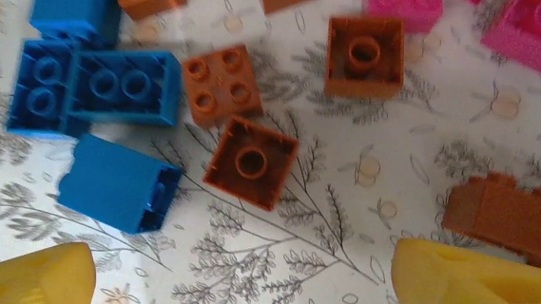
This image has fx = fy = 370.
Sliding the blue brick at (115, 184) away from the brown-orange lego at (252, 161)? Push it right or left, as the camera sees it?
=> left
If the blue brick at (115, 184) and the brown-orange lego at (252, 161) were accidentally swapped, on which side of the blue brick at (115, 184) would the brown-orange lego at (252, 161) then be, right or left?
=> left
